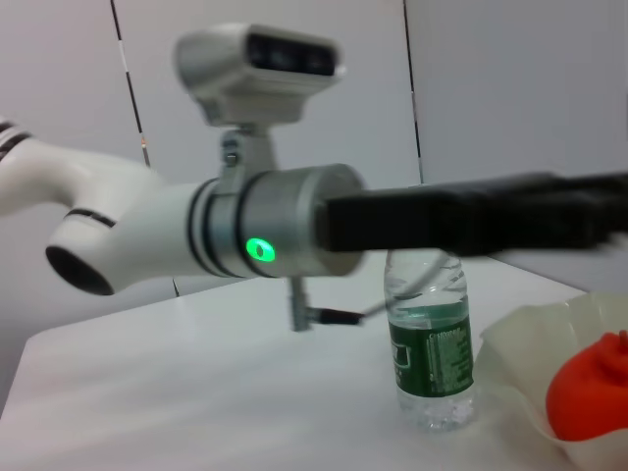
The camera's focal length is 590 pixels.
Operator: Where along the depth axis is the bottle at (427, 344), counting from the camera? In centimeters, please. Tell me briefly.
Robot: Maybe 42.0 cm.
Operator: From the camera's point of view, which is nearer: the spot at (461, 178) or the orange at (589, 392)? Tell me briefly.
Robot: the orange at (589, 392)
Operator: In the actual world, the bottle at (427, 344) is how far from the spot at (461, 178)? In centimeters, please. Answer in a sentence.
Robot: I'd say 45.7 cm.
Operator: How far from the camera would you say the spot at (424, 310) is? In centimeters, please. Tell me briefly.
Robot: Estimated at 41.8 cm.
Operator: How far does the camera sit from the spot at (64, 19)? In centimeters, please. Answer in a sentence.
Robot: It's 74.6 cm away.
Operator: So how far away from us is the spot at (501, 130) in this picture? In centimeters, please. Tell me briefly.
Robot: 72.6 cm or so.
